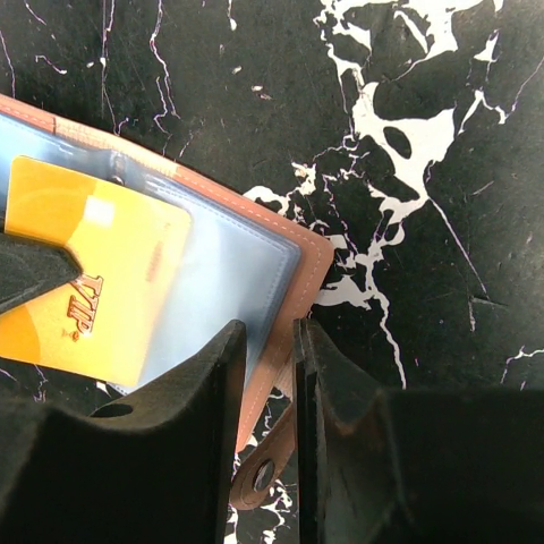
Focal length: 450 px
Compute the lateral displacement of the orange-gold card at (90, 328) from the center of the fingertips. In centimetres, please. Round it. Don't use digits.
Seven centimetres left.
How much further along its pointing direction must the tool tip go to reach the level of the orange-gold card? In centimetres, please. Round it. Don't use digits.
One centimetre.
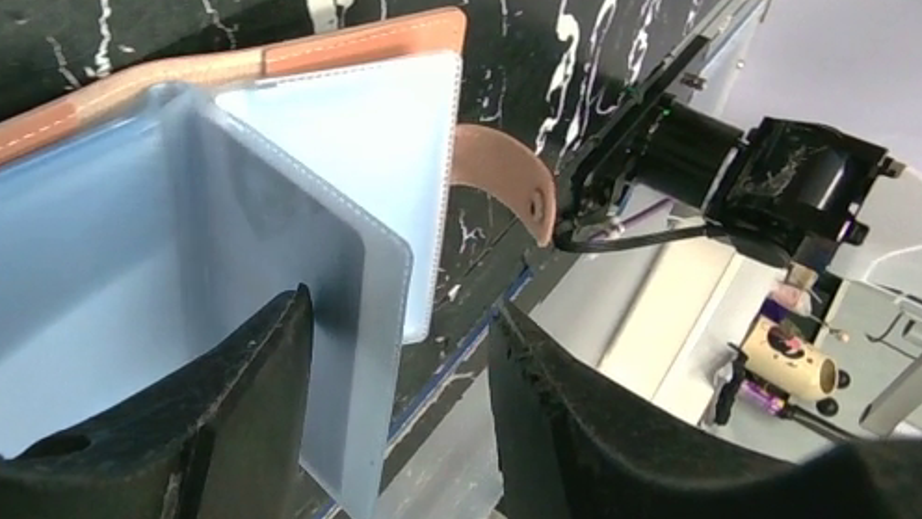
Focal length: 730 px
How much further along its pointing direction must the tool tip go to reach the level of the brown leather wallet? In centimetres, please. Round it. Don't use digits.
Eight centimetres.
